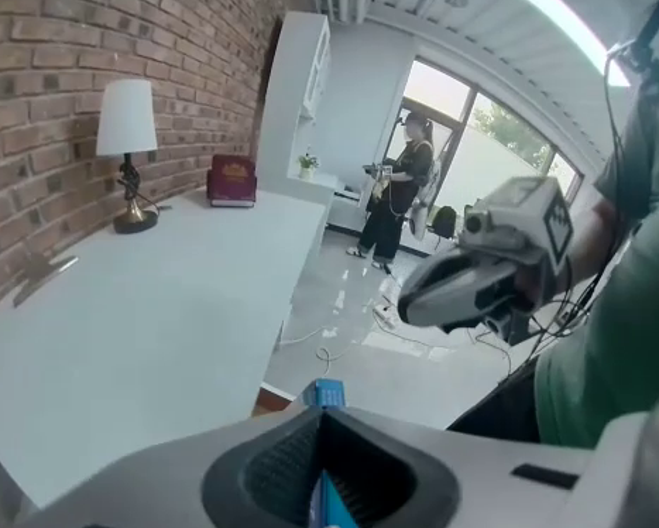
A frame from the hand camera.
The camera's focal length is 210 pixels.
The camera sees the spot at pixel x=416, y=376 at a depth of 117.1 centimetres.
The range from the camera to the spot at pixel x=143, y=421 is 14.7 centimetres.
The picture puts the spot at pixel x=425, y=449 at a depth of 5.3 centimetres.
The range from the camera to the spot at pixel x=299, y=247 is 60.5 centimetres.
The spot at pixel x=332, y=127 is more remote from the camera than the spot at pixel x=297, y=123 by 96.9 centimetres.
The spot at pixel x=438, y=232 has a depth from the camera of 290.1 centimetres.
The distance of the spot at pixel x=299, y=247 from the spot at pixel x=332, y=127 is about 226.6 centimetres.
